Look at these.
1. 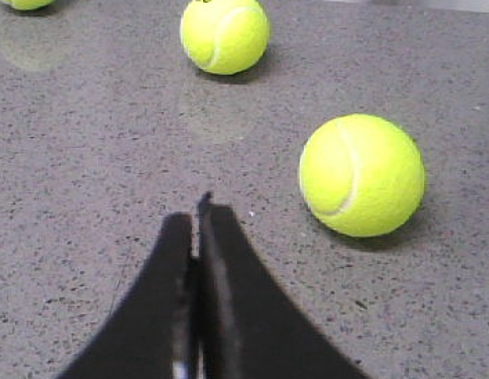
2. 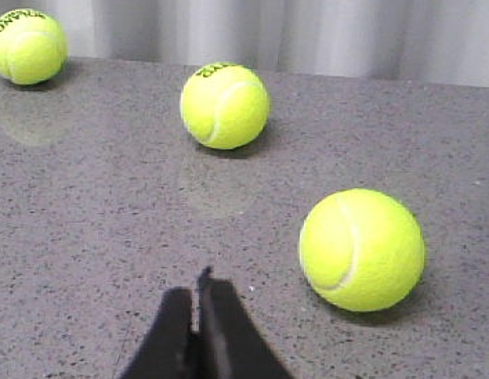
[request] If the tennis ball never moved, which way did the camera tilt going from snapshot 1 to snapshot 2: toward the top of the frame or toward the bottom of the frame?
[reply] toward the top of the frame
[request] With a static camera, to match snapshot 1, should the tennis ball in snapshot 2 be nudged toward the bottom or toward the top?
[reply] toward the top
